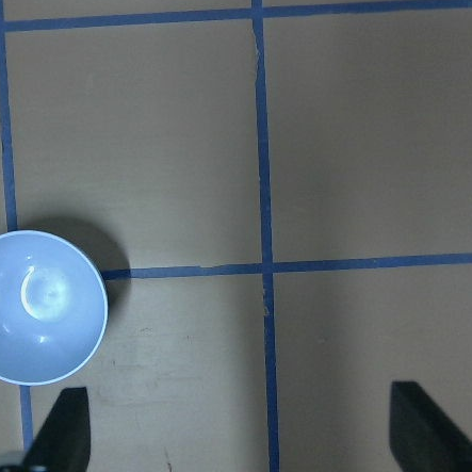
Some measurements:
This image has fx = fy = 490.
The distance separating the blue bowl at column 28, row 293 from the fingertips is 35.8 centimeters.
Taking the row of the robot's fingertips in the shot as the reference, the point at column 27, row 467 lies below it.
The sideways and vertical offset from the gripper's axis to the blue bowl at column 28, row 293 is 17.7 centimeters to the left and 5.0 centimeters down.
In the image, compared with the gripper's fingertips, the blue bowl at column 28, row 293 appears higher.
